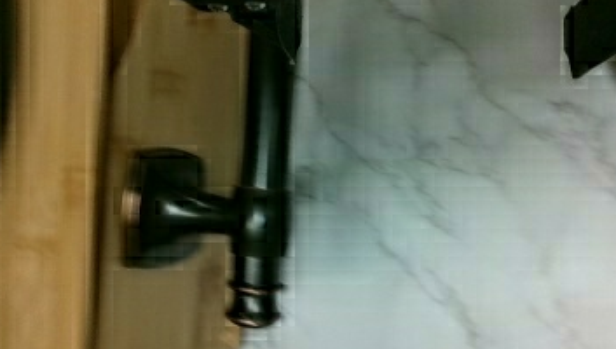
(1) Need depth of the spot at pixel (595, 119) from the camera. (in centimetres) Just the number.
Solution: 24.9
(2) Where along the depth axis is the spot at pixel (396, 30), counting from the camera (centimetres)? Just the number.
Solution: 28.8
(3) What's the depth of the spot at pixel (370, 215) in this frame (centimetres)? Just the number.
Solution: 29.4
